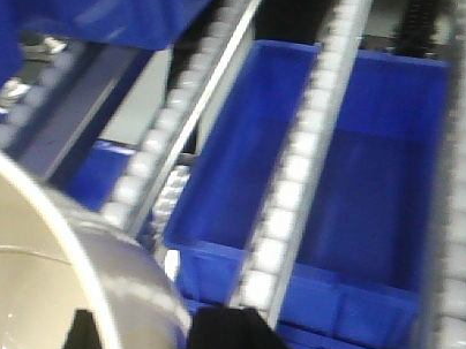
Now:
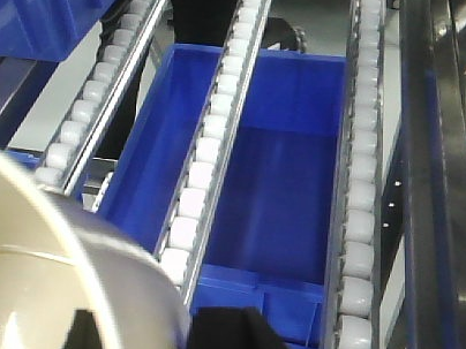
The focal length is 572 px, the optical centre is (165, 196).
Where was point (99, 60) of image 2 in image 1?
[194, 51]
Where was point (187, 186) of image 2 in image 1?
[282, 178]
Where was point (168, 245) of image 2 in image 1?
[264, 235]
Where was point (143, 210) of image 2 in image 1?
[218, 202]
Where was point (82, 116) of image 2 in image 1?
[179, 105]
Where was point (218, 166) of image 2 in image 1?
[315, 160]
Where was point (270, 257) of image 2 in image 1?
[345, 259]
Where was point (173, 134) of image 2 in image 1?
[252, 129]
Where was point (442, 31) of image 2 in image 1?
out of view
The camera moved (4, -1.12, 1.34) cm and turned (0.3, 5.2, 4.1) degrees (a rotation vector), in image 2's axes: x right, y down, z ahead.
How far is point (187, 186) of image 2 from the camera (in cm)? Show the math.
In image 1: (282, 178)
Lens distortion: small
Corrected for the turn = (282, 178) rotated by (-0.3, -5.2, -4.1) degrees = (227, 175)
Disparity in x = 227 - 187 = 40 px
Pixels from centre = 227 - 165 = 62 px
Depth = (focal length × move right - pixels from centre × move ahead) / disparity = (572 × 4 - 62 × 1.34) / 40 = (2288 - 83.08) / 40 = 2204.92 / 40 = 55.1 cm
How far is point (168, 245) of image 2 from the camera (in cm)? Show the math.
In image 1: (264, 235)
Lens distortion: small
Corrected for the turn = (264, 235) rotated by (-0.3, -5.2, -4.1) degrees = (214, 232)
Disparity in x = 214 - 168 = 46 px
Pixels from centre = 214 - 165 = 49 px
Depth = (focal length × move right - pixels from centre × move ahead) / disparity = (572 × 4 - 49 × 1.34) / 46 = (2288 - 65.66) / 46 = 2222.34 / 46 = 48.3 cm
